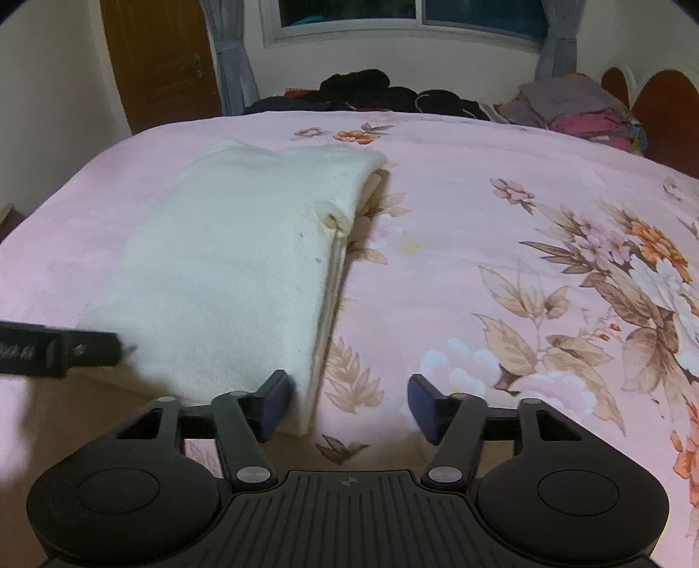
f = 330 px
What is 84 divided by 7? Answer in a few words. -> It is 12
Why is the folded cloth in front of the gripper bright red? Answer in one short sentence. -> The folded cloth isn't bright red; it is a pale, whitish colour.
How big is the depth gap between the pink floral bedspread located at (x=481, y=184) and the spot at pixel (x=257, y=355) (centimeters)? -> 14.1 cm farther.
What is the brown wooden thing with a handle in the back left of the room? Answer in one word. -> Door
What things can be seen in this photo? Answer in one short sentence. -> There is a folded pale cloth on a pink floral bedspread, a black gripper, piles of fabric, a window, grey curtains and a wooden door.
how far away is the spot at pixel (x=399, y=196) from the pink floral bedspread located at (x=481, y=184)
Answer in centimeters. -> Roughly 8.6 cm in a straight line.
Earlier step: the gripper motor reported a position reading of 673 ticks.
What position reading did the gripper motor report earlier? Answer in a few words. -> 673 ticks
